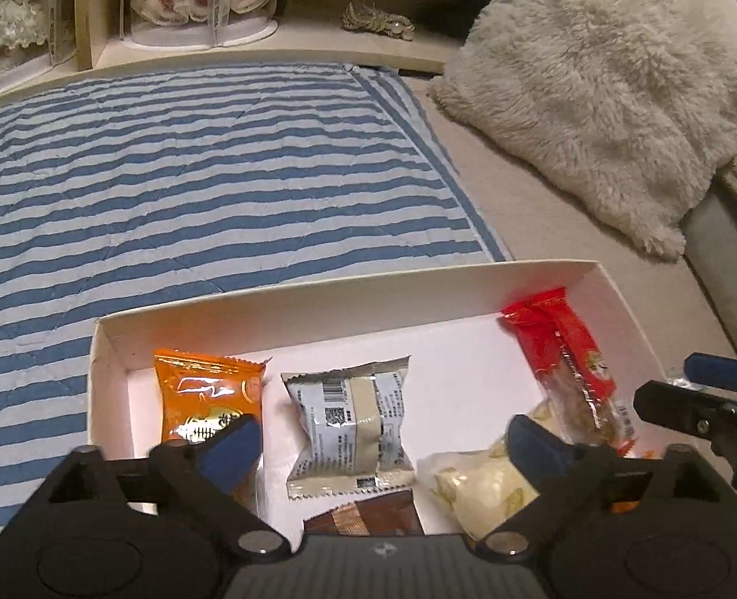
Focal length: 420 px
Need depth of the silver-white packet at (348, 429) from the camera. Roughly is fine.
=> 0.18 meters
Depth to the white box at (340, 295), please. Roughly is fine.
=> 0.21 meters
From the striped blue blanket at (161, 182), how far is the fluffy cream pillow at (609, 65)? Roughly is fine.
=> 0.40 meters
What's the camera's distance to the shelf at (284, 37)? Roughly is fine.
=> 0.42 meters
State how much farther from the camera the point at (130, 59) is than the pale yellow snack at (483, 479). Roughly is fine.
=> 0.15 meters
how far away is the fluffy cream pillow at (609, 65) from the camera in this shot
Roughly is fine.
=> 0.31 meters
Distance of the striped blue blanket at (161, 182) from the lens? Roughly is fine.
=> 0.26 meters
